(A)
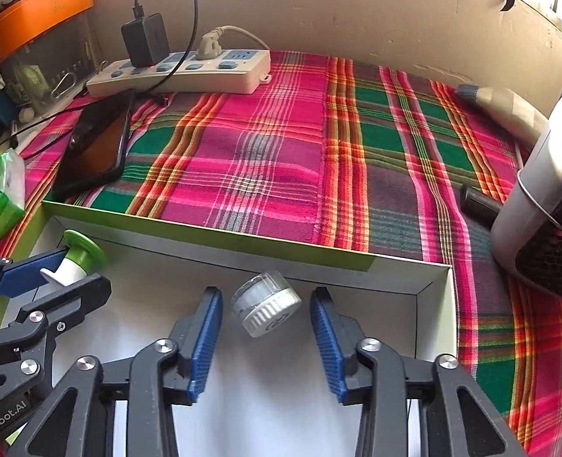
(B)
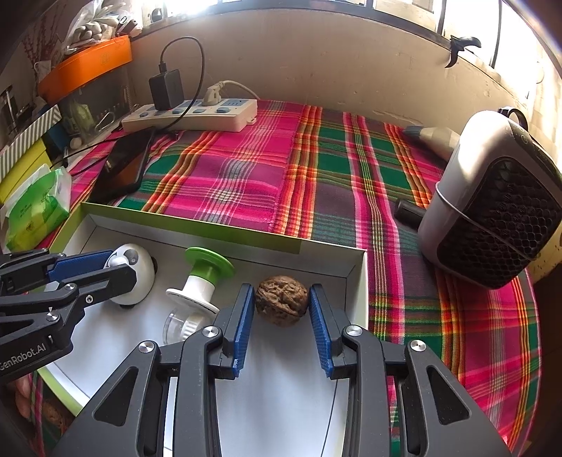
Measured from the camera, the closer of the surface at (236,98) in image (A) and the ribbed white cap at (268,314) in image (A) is the ribbed white cap at (268,314) in image (A).
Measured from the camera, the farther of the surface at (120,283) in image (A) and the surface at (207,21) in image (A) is the surface at (207,21) in image (A).
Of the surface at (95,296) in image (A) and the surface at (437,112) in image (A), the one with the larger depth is the surface at (437,112) in image (A).
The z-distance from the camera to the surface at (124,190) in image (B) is 0.19 m.
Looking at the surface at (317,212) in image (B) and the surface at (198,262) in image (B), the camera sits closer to the surface at (198,262) in image (B).
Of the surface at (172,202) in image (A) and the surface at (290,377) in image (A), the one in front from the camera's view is the surface at (290,377) in image (A).
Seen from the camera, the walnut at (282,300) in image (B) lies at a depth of 0.11 m.
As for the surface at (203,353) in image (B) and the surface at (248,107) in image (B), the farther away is the surface at (248,107) in image (B).
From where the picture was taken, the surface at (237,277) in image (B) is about 0.14 m away.
